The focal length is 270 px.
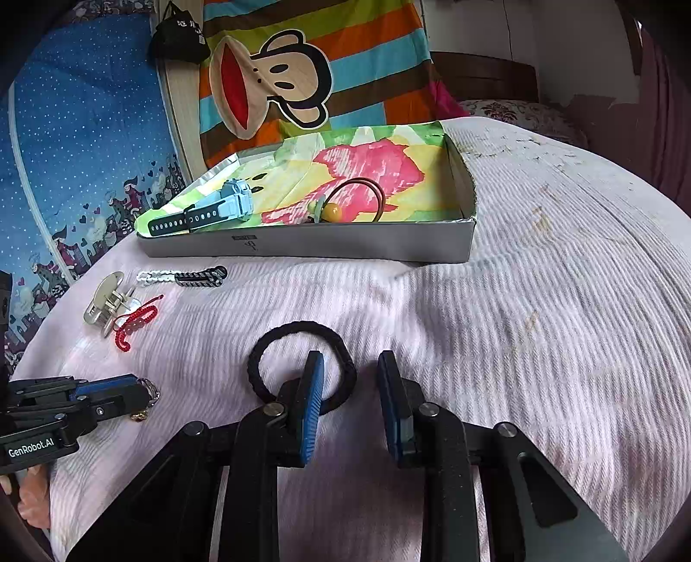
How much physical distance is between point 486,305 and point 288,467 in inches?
4.55

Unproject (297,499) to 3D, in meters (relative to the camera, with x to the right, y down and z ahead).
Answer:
(-0.020, 0.084, 0.082)

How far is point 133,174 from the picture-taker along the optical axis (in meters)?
0.69

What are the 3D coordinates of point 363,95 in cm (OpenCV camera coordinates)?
(8.2, -100.2, 108.7)

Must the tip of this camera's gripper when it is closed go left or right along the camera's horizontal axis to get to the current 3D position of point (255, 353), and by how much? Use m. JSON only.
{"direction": "left", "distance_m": 0.050}

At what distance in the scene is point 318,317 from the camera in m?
0.15

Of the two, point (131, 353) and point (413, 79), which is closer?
point (131, 353)

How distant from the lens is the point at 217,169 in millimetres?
360

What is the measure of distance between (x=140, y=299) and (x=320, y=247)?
0.586ft

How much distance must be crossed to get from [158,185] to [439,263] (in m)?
1.16

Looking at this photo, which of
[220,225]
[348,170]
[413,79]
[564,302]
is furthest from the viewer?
[413,79]

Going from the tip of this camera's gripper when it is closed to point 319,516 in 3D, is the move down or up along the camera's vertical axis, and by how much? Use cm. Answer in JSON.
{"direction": "down", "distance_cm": 5.0}

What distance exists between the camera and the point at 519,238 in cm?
15.2

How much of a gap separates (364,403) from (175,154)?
1.37m

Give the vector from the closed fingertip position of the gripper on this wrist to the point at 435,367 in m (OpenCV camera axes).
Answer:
(0.038, -0.003, -0.018)

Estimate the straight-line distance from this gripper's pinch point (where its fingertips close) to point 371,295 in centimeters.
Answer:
4.6

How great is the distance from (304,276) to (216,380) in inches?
3.28

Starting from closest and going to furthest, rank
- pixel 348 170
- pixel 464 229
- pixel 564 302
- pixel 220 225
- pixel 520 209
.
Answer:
pixel 564 302 < pixel 464 229 < pixel 520 209 < pixel 220 225 < pixel 348 170

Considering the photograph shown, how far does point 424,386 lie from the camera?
105 mm

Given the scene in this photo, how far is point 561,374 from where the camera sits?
8.1 centimetres

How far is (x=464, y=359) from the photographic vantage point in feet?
0.35

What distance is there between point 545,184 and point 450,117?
3.106 ft

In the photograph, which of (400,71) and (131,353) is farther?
(400,71)

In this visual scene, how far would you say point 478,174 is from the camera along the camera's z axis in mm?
234

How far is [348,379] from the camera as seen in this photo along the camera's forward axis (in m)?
0.12

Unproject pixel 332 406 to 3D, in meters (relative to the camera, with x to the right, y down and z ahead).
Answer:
(-0.006, 0.049, 0.107)

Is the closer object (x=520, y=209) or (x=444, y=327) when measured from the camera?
(x=444, y=327)
